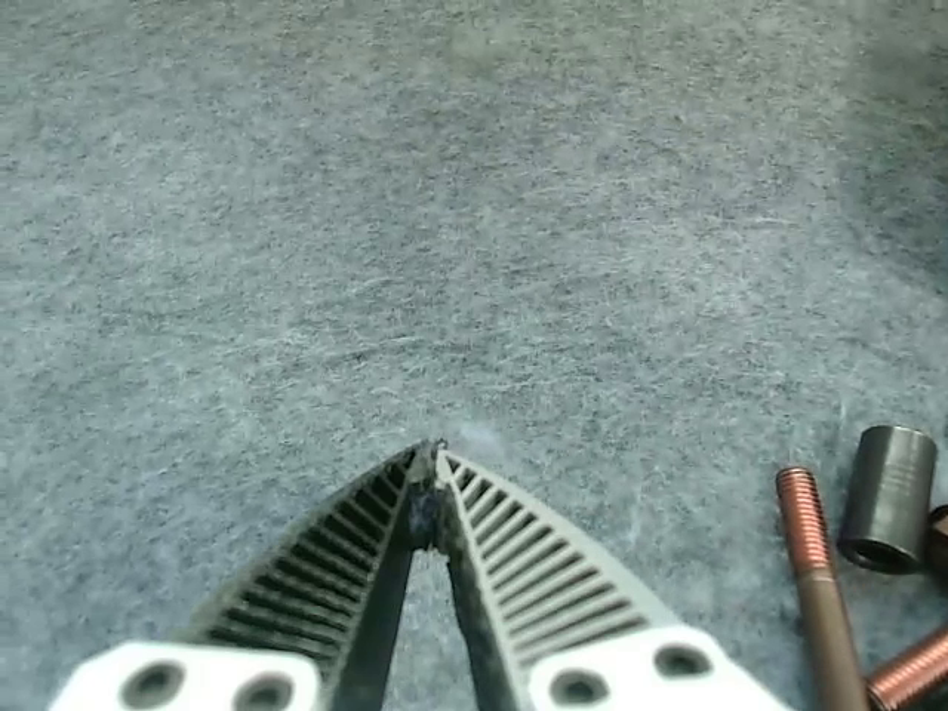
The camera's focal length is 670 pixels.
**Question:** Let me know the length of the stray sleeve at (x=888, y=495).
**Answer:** about 0.037 metres

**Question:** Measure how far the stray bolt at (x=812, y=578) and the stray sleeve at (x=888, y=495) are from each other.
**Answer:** about 0.028 metres

